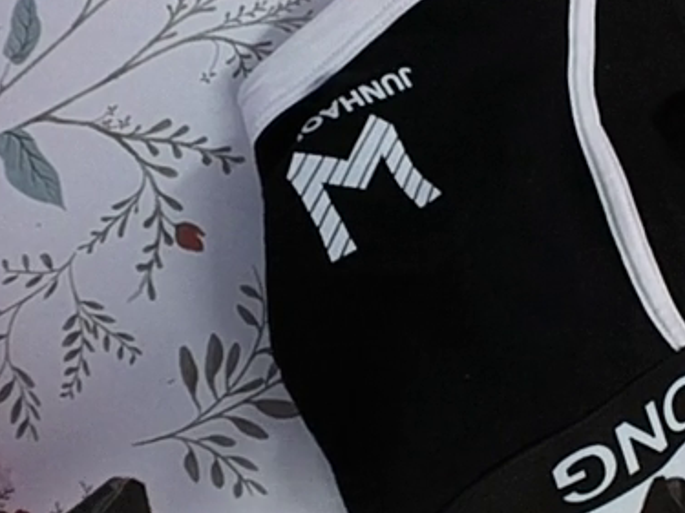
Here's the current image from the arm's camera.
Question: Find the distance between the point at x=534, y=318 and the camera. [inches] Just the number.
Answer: 6.5

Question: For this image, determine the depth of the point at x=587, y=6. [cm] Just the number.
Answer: 19.3

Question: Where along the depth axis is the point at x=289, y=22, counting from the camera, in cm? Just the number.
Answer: 19.8

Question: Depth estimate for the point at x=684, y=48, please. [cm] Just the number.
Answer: 19.2

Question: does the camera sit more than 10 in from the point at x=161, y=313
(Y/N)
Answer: N

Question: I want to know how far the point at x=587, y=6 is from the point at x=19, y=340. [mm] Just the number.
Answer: 217

